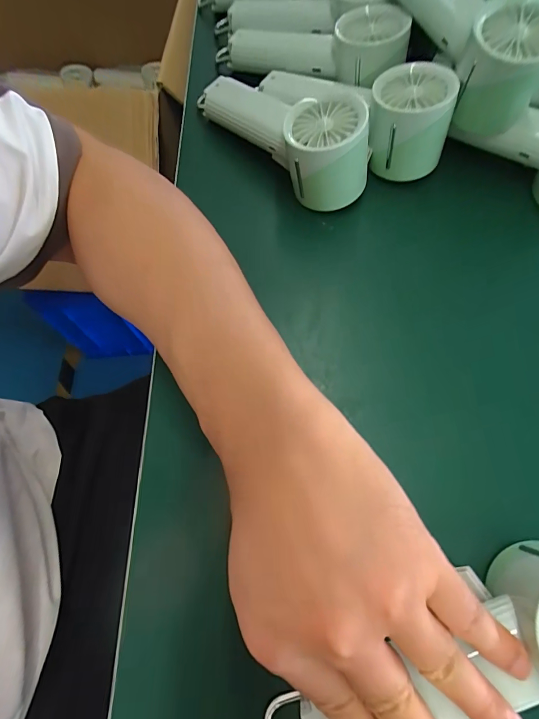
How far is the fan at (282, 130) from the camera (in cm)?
32.7
